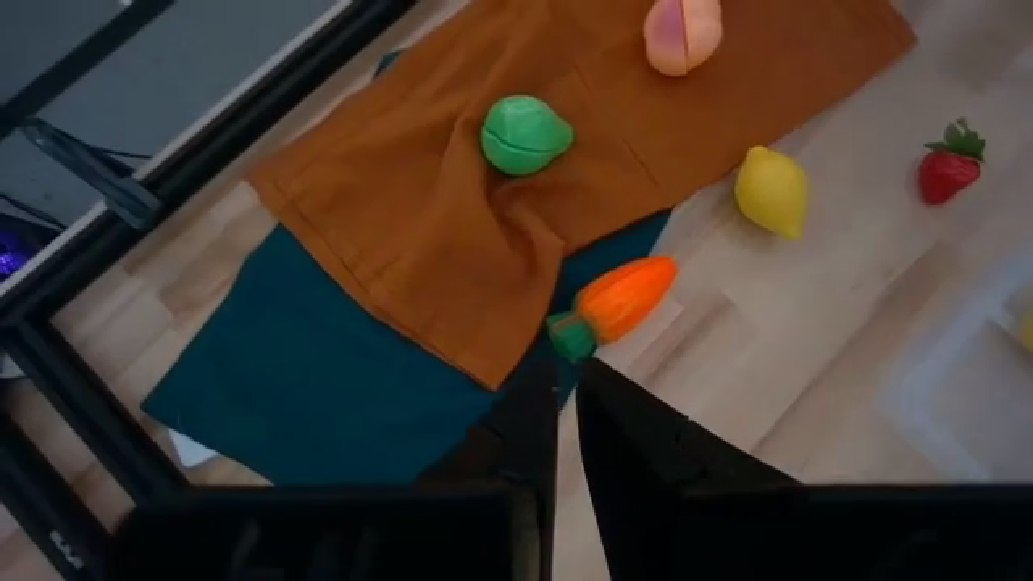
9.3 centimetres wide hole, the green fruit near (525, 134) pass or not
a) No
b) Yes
b
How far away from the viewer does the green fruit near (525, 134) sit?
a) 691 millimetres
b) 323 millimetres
b
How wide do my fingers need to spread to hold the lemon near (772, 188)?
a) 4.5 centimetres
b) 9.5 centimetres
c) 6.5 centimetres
a
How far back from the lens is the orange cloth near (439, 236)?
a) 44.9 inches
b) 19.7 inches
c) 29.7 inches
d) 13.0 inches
d
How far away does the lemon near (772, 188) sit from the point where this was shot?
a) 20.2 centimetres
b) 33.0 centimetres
b
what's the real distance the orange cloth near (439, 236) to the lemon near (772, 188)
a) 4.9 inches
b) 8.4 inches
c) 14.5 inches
b
